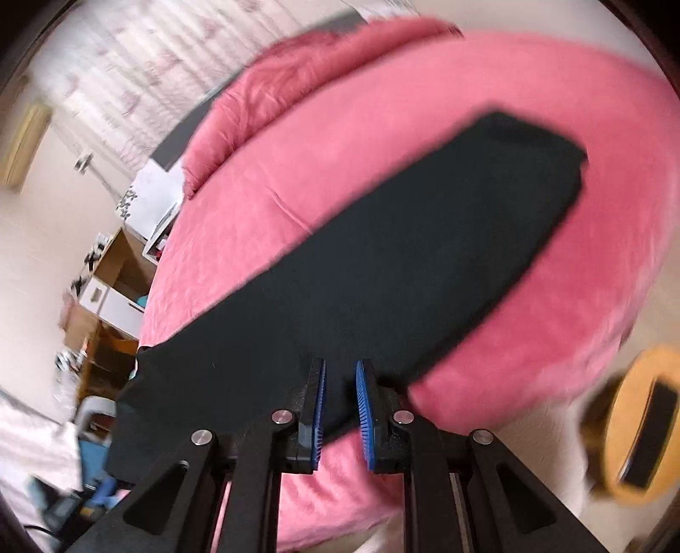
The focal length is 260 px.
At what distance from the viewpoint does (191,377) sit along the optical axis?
0.838 ft

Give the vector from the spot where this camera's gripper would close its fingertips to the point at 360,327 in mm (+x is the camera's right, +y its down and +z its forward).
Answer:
(15, -17, 53)

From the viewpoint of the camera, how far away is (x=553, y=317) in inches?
4.69

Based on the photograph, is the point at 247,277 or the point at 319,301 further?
the point at 247,277

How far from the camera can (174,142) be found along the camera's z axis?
4.323 feet

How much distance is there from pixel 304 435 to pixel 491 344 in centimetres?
12.1

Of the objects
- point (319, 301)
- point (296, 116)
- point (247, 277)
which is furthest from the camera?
point (296, 116)

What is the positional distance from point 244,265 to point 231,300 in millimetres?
65

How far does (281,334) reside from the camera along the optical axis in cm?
22.0

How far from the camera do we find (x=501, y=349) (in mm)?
131

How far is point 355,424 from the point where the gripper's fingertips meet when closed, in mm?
55

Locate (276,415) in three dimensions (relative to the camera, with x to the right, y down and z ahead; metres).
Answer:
(-0.019, 0.037, 0.077)

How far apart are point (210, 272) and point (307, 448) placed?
0.398 meters

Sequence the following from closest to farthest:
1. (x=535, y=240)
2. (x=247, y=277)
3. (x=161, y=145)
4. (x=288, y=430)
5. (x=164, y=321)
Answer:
(x=288, y=430), (x=535, y=240), (x=247, y=277), (x=164, y=321), (x=161, y=145)

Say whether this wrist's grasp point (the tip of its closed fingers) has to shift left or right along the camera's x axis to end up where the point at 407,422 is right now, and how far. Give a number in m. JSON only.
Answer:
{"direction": "right", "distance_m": 0.020}

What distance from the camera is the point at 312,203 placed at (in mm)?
314

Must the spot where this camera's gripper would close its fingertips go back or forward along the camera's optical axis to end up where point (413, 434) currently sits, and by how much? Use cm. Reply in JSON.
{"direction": "back", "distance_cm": 6.2}

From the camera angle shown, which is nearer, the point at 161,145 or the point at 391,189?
the point at 391,189

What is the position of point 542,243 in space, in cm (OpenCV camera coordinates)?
(14.6, -3.9, 14.2)

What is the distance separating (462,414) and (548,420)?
5.2 centimetres

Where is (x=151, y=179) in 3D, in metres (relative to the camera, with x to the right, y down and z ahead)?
(-1.347, -0.869, 1.413)

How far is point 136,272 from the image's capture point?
1913mm

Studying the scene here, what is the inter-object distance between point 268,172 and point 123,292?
7.191 feet

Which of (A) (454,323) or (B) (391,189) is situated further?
(B) (391,189)

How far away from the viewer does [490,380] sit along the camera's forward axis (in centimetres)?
12.7

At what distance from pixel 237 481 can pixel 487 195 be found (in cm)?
22.9

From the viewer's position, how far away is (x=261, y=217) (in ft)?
1.255
